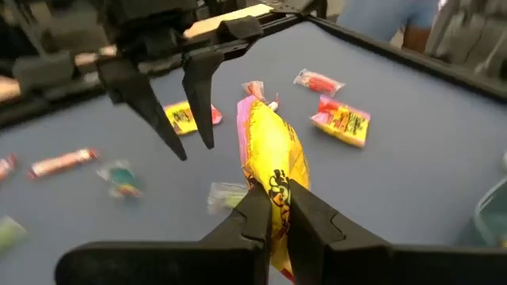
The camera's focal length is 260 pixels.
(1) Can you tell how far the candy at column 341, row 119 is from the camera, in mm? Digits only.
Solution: 342
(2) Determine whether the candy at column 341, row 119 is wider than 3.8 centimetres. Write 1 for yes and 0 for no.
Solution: 1
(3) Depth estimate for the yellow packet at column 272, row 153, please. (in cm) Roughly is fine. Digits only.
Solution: 11
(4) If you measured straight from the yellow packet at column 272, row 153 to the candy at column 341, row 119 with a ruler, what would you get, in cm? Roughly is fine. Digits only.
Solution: 26
